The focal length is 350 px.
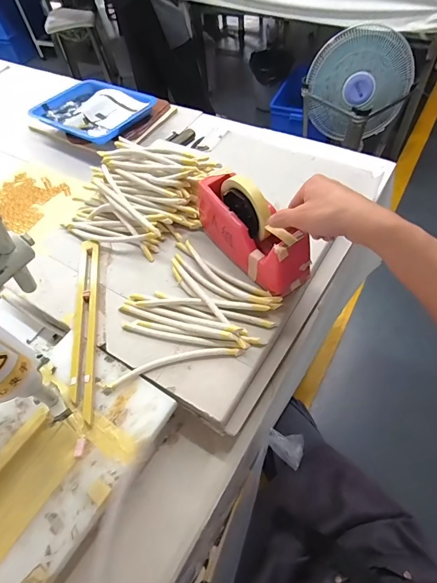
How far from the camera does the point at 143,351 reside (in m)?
0.483

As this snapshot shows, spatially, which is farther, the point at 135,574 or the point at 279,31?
the point at 279,31

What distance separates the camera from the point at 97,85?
0.935m

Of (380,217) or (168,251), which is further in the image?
(168,251)

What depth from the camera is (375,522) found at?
52.7cm

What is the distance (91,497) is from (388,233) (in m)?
0.428

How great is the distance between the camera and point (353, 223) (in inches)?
14.52

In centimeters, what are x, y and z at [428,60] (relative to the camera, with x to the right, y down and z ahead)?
(84.8, -93.3, 139.4)

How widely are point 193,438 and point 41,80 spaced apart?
1.213m

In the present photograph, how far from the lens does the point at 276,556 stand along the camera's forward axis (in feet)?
1.722

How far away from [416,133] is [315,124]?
0.612 m

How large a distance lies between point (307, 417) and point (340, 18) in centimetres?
157.0

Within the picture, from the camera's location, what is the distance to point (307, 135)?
1571 millimetres

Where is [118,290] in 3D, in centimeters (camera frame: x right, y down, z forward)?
(-15.6, -0.1, 54.0)

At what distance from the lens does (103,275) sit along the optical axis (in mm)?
558

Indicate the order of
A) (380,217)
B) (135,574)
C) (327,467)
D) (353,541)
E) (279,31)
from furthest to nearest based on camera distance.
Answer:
1. (279,31)
2. (327,467)
3. (353,541)
4. (135,574)
5. (380,217)

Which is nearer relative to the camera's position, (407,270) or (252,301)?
(407,270)

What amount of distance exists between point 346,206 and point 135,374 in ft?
1.095

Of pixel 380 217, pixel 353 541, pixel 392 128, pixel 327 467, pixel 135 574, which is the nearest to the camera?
pixel 380 217

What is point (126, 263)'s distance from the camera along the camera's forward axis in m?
0.571

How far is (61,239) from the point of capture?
0.615 meters

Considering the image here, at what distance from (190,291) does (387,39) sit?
4.406ft

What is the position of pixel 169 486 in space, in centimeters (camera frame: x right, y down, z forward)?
(-6.4, 25.2, 44.7)
